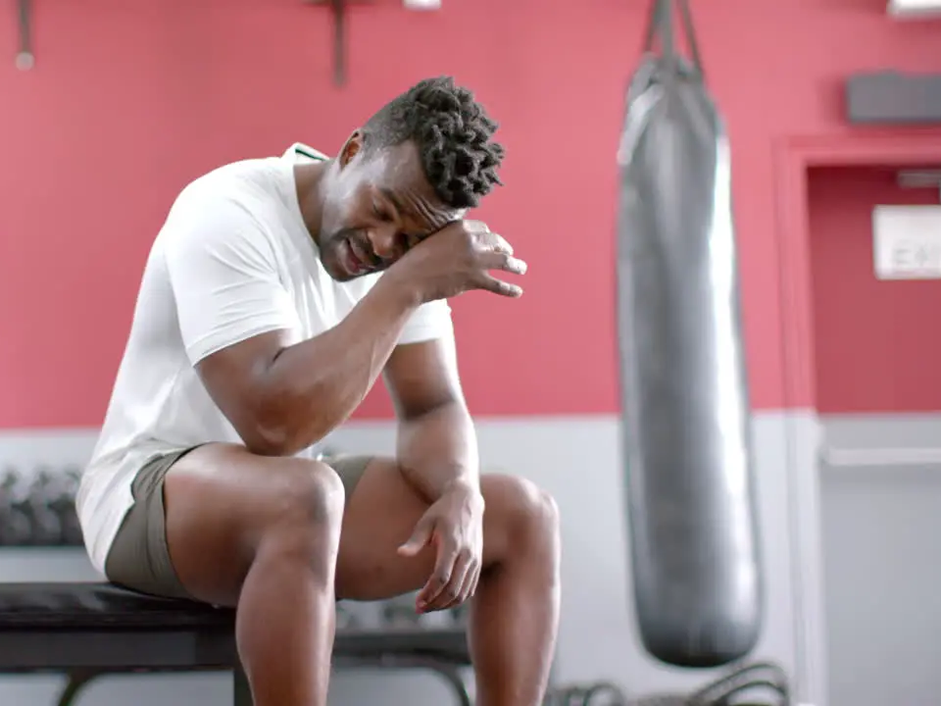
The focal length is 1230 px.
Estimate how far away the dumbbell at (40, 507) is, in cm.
338.9
